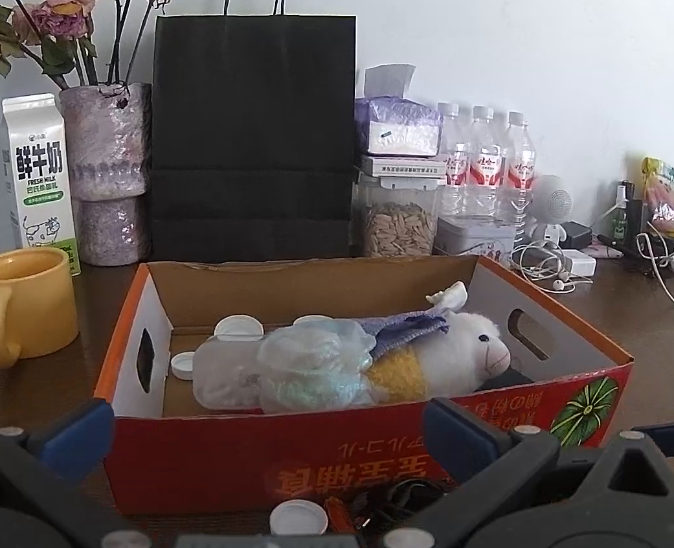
Q: From this vantage point, how far off is the black bag at x=253, y=135? I need it in m. Tell me briefly.
A: 0.570 m.
Q: From this vantage point, how far off is the plush sheep at x=457, y=356? I need it in m. Tell me briefly.
A: 0.293 m.
Q: From this vantage point, how far off is the purple cloth at x=402, y=326? I need it in m. Tell me briefly.
A: 0.297 m.
Q: From this vantage point, how far off is the vase at x=111, y=174? I need it in m. Tell me briefly.
A: 0.538 m.
Q: From this vantage point, how far off is the crumpled bag at x=314, y=366? I need it in m. Tell me briefly.
A: 0.224 m.
Q: From this vantage point, how far off is the red box at x=357, y=460? I need it in m. Tell me briefly.
A: 0.234 m.
Q: Along the camera's viewing axis, how much farther is the milk carton at x=39, y=174 than the yellow mug at x=26, y=313? I need it in m. Tell me briefly.
A: Estimated 0.138 m.
Q: whether the surface at x=242, y=340 is farther from the viewer than the surface at x=578, y=2
(Y/N)
A: N
